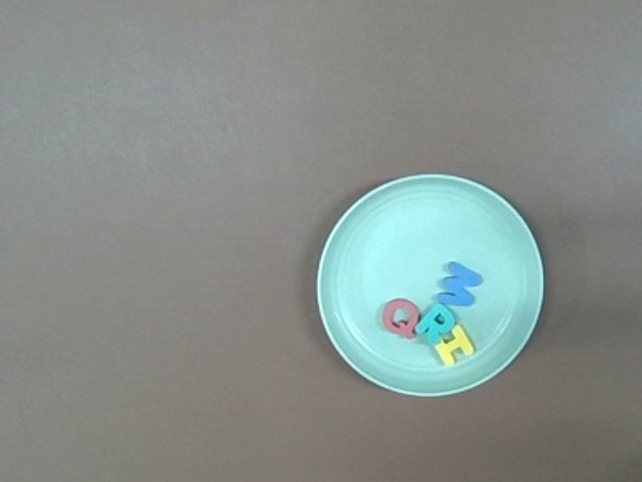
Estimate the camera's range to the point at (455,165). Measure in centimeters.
56.7

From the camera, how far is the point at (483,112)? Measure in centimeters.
56.1

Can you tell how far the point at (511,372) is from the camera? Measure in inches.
23.1

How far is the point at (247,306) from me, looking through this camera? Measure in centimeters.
59.3

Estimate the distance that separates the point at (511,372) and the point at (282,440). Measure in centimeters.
22.9

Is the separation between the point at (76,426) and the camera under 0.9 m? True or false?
true

